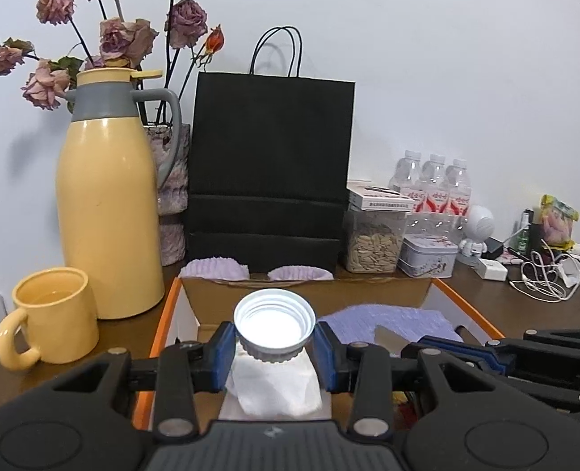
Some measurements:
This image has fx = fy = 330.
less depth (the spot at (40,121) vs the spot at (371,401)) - The spot at (371,401)
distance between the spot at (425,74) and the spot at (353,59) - 16.4 cm
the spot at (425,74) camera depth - 60.5 cm
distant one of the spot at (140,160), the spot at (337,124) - The spot at (337,124)
